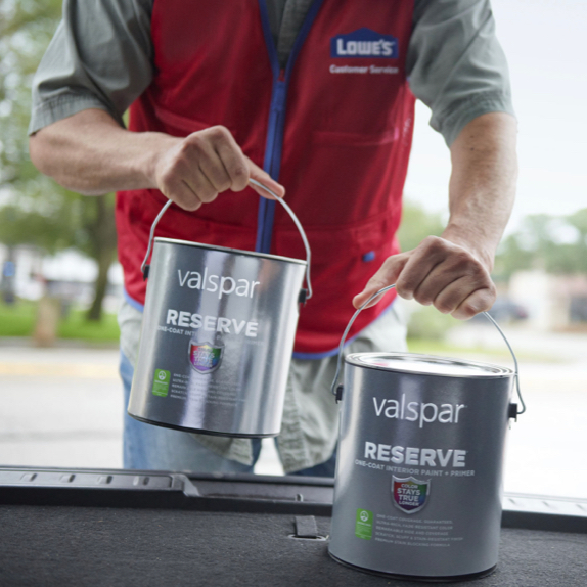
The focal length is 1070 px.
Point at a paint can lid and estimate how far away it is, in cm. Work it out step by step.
Location: (427, 365)
Edges: (346, 359), (511, 371)
Size in pixels = sqrt((511 - 346)^2 + (371 - 359)^2) = 165 px
True size ≈ 16.4 cm
Depth = focal length * true size / size in pixels = 1070 * 16.4 / 165 = 106.4 cm
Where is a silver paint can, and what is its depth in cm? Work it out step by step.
Location: (216, 340)
Edges: (197, 432), (234, 250)
Size in pixels = sqrt((234 - 197)^2 + (432 - 250)^2) = 186 px
True size ≈ 19.5 cm
Depth = focal length * true size / size in pixels = 1070 * 19.5 / 186 = 112.2 cm
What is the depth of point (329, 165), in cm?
142.6
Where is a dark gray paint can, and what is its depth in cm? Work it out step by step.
Location: (419, 465)
Edges: (413, 578), (427, 357)
Size in pixels = sqrt((427 - 413)^2 + (578 - 357)^2) = 221 px
True size ≈ 20.2 cm
Depth = focal length * true size / size in pixels = 1070 * 20.2 / 221 = 97.8 cm
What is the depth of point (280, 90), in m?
1.381
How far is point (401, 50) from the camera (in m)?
1.423
